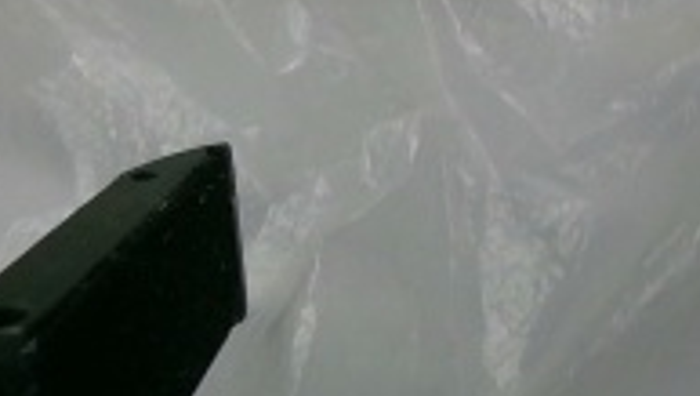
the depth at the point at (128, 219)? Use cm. 8.3 centimetres
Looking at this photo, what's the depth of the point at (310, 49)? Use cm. 15.9 centimetres
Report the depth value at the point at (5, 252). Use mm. 146 millimetres
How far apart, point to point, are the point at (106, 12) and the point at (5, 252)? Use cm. 5.3 centimetres
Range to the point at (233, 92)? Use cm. 15.9 centimetres
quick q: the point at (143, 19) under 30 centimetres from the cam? yep
